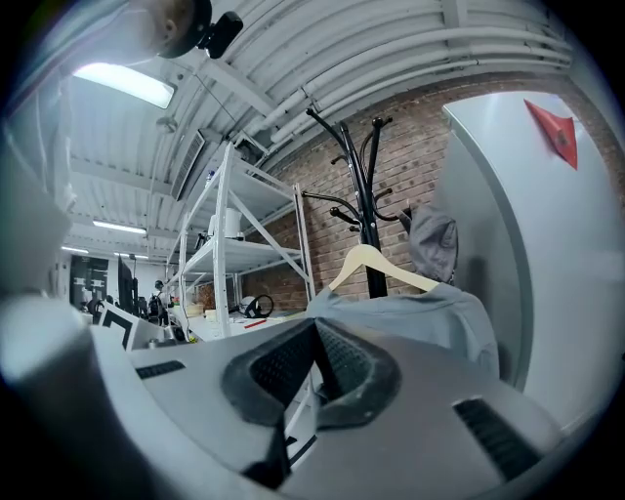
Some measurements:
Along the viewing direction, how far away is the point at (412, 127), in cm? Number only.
76.0
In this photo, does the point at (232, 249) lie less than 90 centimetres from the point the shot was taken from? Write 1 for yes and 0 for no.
1
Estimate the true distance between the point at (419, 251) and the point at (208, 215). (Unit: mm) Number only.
1462
